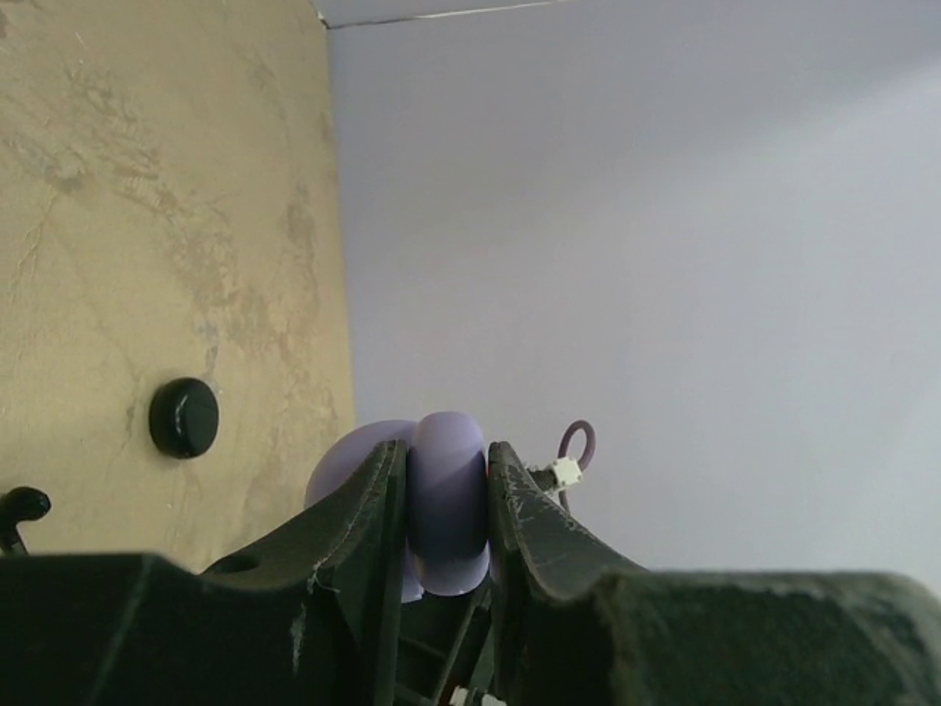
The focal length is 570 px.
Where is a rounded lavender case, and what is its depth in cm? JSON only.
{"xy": [449, 508], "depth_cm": 13.3}
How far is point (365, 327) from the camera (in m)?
0.771
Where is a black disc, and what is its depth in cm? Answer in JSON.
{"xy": [184, 416], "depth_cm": 32.9}
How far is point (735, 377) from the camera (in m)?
0.761
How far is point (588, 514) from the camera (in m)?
0.764
